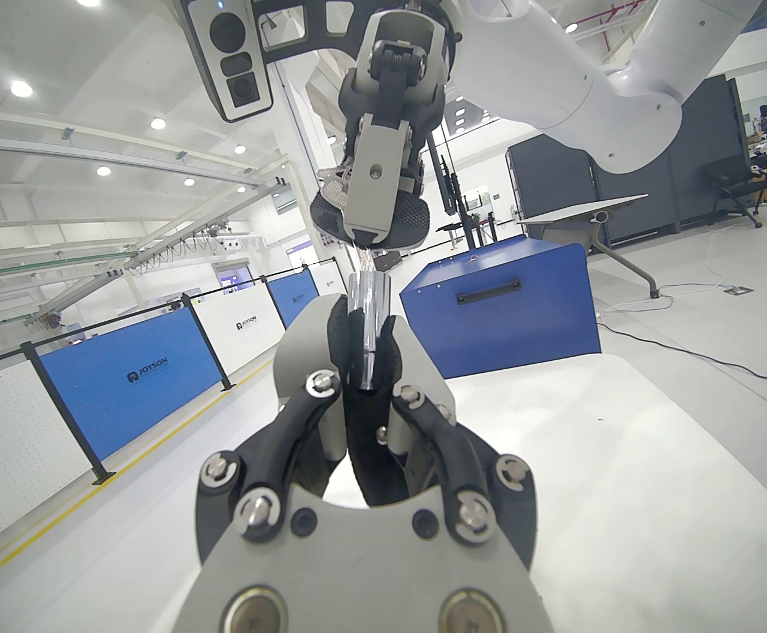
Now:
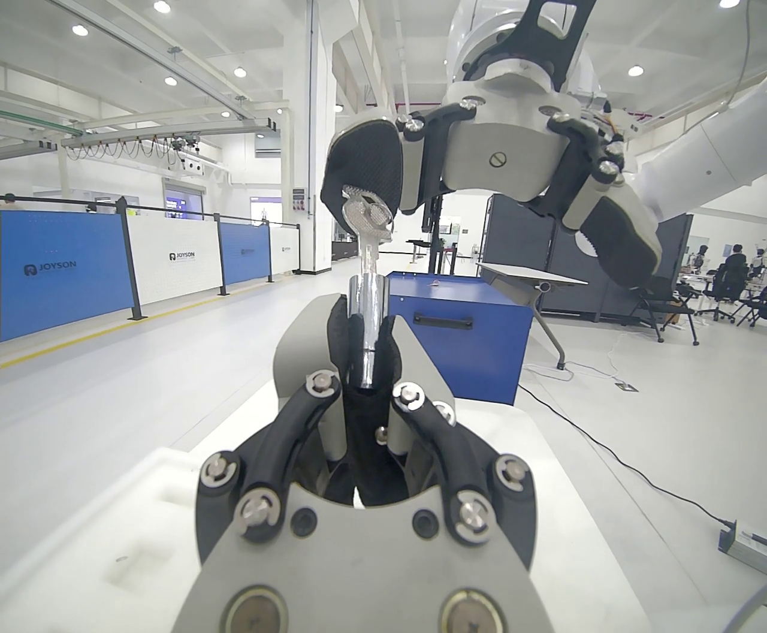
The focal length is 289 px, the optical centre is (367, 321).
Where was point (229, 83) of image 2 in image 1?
[234, 162]
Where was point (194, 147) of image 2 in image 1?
[226, 228]
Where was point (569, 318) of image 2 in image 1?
[647, 239]
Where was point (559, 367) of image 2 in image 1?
[654, 295]
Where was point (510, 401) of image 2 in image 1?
[597, 349]
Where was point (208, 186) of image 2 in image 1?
[249, 255]
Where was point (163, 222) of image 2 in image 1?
[224, 299]
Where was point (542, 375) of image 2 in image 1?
[636, 311]
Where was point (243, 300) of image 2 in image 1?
hidden
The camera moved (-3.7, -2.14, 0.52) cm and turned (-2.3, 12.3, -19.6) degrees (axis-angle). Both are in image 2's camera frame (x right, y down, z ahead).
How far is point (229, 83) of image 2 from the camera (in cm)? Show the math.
Match in image 1: (234, 162)
Lens distortion: too large to triangulate
Depth ≈ 489.6 cm
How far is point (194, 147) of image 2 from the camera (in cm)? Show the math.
Match in image 1: (226, 228)
Lens distortion: small
Without the rotation = (226, 228) rotated by (2.3, -12.3, 19.6) degrees = (187, 142)
Disparity in x = 187 − 194 = -7 px, too small to triangulate
Depth ≈ 577.8 cm
